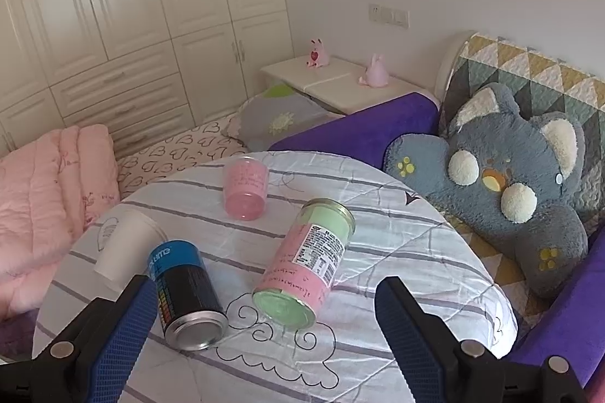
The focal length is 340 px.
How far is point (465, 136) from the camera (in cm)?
78.3
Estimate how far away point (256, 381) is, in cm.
28.2
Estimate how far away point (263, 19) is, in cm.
201.1
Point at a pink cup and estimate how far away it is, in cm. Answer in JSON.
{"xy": [244, 192], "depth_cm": 44.5}
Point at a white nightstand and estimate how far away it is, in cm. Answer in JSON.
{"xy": [333, 85], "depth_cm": 147.2}
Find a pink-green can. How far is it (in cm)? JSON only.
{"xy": [290, 293], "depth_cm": 28.9}
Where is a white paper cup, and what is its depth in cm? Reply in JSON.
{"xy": [123, 259], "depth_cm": 37.9}
